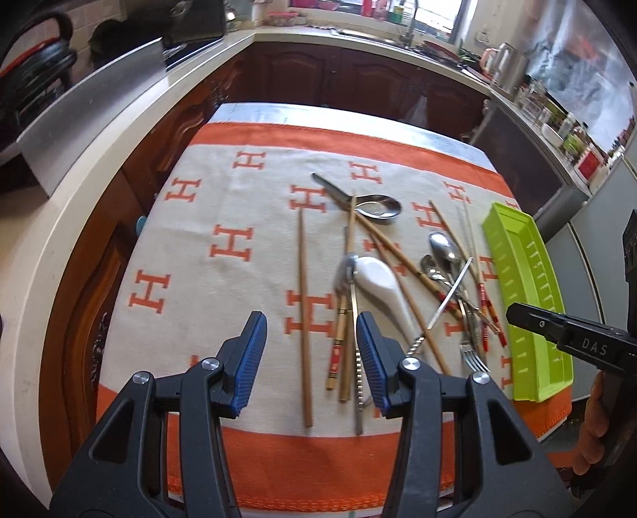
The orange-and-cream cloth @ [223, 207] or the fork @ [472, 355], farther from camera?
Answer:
the orange-and-cream cloth
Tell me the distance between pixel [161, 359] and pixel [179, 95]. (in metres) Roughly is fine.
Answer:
around 0.42 metres
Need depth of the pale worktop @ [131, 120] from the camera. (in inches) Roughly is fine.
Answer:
around 9 inches
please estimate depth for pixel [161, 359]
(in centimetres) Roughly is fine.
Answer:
around 18 centimetres
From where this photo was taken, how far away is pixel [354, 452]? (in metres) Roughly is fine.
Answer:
around 0.16 metres
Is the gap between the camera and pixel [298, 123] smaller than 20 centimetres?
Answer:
nope
